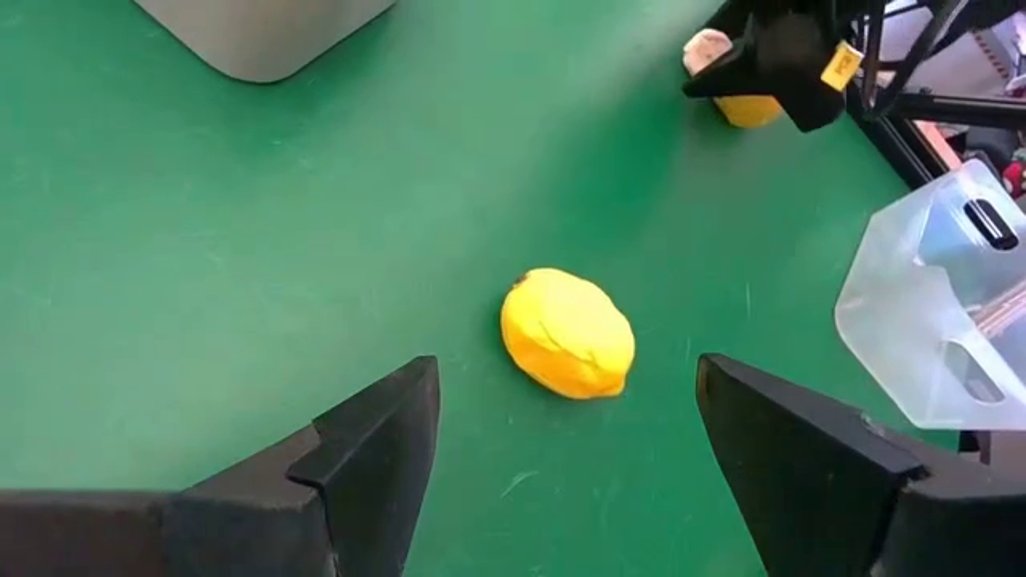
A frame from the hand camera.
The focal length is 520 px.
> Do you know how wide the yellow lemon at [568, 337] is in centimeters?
I'd estimate 6.3 centimetres.
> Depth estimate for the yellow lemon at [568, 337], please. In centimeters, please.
Depth: 22.4 centimetres.
